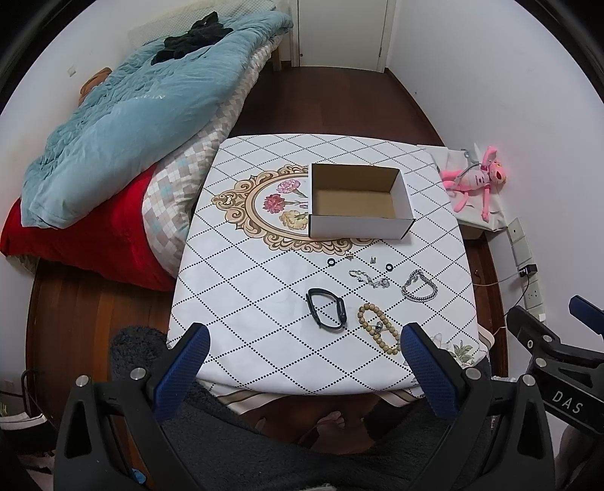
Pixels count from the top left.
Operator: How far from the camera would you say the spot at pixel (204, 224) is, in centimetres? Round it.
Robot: The camera is 42 centimetres from the spot at pixel (204, 224).
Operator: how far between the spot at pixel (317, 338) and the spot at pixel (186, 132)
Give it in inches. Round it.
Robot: Best guess: 22 inches.
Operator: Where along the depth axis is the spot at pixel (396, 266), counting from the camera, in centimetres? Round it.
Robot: Around 39 centimetres.
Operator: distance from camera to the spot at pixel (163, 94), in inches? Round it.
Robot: 16 inches or so.
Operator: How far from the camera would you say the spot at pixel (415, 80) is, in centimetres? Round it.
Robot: Its depth is about 122 centimetres.
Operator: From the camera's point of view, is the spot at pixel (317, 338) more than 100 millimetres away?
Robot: Yes.
